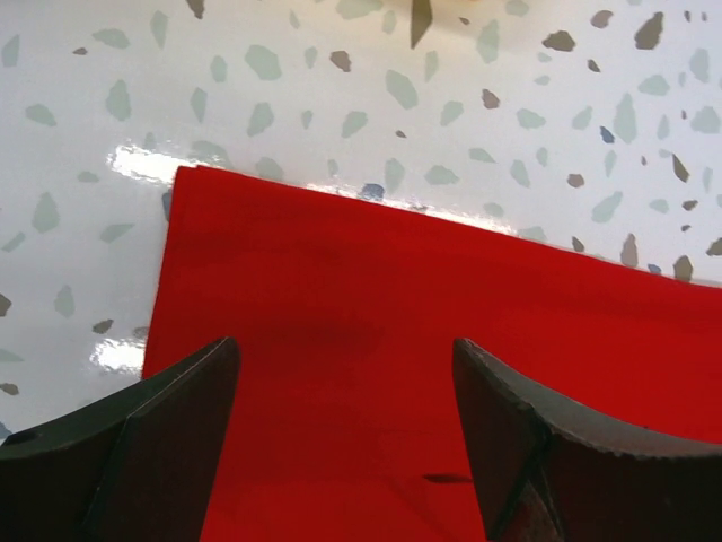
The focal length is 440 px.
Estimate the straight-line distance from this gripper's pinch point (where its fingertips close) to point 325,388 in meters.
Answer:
0.070

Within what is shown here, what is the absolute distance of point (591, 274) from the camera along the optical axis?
24.1 cm

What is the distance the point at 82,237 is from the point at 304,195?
0.318 ft

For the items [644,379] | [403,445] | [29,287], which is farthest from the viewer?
[644,379]

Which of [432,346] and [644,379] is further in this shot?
[644,379]

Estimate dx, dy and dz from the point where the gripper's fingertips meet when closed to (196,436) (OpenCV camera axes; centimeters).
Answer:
(-3.5, 1.6, -3.8)

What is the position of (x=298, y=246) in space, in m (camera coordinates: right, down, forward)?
(-0.033, -0.013, 0.206)

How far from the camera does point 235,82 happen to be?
0.197 m

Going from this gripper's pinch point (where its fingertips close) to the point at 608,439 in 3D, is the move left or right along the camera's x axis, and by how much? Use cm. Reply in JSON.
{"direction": "right", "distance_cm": 4.5}

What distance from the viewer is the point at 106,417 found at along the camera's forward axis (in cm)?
8.2

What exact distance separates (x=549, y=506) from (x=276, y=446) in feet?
0.515

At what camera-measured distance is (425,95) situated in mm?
217

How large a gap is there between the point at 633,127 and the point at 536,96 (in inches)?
2.50

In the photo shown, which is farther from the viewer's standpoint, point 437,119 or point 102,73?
point 437,119

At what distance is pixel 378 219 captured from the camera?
0.215 m

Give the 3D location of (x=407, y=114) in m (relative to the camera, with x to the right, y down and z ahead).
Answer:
(0.019, -0.079, 0.216)

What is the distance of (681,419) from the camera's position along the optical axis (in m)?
0.261

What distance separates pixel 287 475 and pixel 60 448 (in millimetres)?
160

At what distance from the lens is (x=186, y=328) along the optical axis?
0.197 metres

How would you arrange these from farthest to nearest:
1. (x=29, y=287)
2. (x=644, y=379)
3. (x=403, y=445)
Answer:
(x=644, y=379) > (x=403, y=445) > (x=29, y=287)

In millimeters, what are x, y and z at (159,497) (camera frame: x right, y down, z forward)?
(-43, 46, 90)

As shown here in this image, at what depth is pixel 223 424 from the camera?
5.15 inches

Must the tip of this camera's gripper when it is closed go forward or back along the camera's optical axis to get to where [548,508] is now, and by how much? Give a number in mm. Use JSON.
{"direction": "back", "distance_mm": 75}

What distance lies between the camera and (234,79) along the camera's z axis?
0.645 ft

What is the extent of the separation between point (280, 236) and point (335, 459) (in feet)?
0.359

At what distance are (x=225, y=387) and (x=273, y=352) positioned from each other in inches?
2.87

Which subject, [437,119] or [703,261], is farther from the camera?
[703,261]
